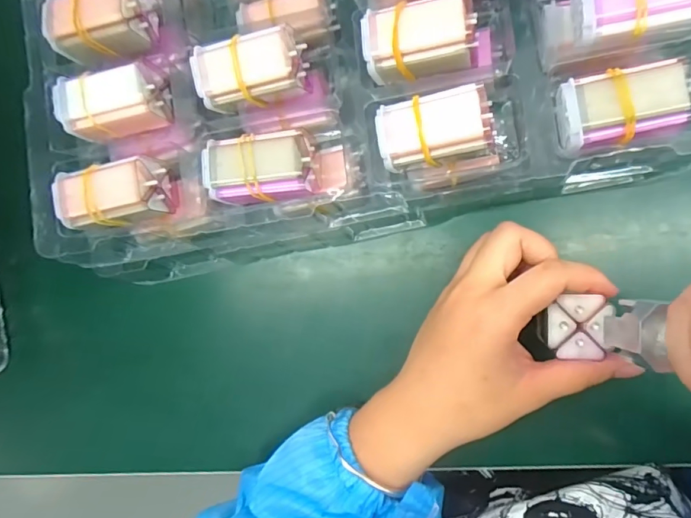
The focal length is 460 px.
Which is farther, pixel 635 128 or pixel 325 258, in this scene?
pixel 325 258

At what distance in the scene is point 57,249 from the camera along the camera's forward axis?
1.030 feet

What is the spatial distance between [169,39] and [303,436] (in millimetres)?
270

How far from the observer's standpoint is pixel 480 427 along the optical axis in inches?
9.25

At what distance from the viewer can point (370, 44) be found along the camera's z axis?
24.7cm

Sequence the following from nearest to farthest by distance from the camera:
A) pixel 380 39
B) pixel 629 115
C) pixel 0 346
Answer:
pixel 629 115
pixel 380 39
pixel 0 346

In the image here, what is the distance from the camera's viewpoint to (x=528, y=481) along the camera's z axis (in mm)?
290

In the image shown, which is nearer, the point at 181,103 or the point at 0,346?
the point at 181,103

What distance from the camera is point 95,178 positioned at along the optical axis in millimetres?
286

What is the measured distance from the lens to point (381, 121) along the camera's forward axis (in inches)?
9.53

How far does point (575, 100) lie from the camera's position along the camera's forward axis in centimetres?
21.5

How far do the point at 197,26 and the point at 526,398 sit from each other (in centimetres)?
30.3

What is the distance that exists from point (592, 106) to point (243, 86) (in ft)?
0.610

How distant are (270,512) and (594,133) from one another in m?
0.268

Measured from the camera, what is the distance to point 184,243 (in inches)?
12.35

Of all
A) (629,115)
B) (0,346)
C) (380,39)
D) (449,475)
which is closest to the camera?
(629,115)

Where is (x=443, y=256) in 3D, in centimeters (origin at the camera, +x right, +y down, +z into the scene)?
(6.6, -0.2, 30.1)

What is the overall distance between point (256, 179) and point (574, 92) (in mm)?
172

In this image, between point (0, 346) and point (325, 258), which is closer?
point (325, 258)

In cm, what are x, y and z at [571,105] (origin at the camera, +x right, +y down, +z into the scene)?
(11.3, -7.6, 21.7)

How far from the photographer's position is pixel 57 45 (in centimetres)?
30.6

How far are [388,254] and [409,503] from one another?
150 millimetres

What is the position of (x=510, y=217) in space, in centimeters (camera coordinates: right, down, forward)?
(10.9, -2.7, 29.1)
